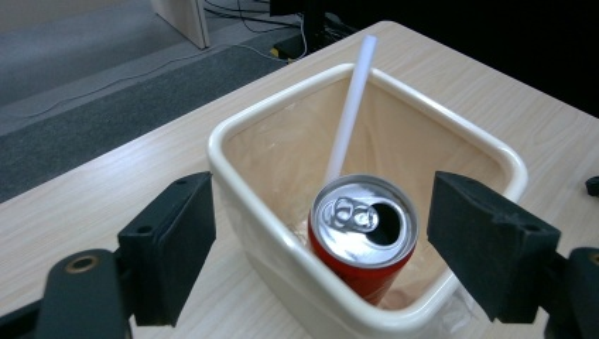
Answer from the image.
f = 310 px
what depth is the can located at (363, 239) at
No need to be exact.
6 in
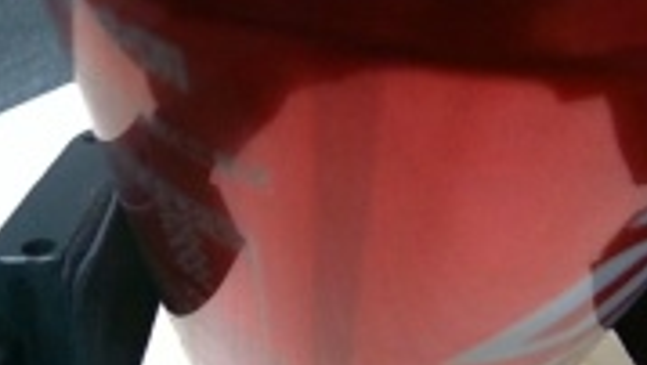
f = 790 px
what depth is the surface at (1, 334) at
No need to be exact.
3 in
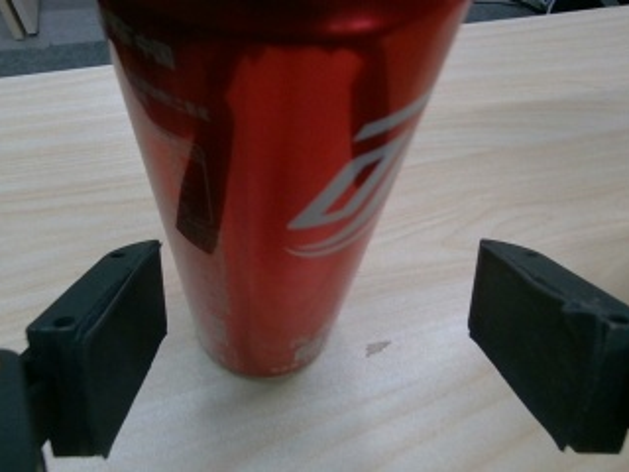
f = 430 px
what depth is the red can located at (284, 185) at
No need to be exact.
3 in
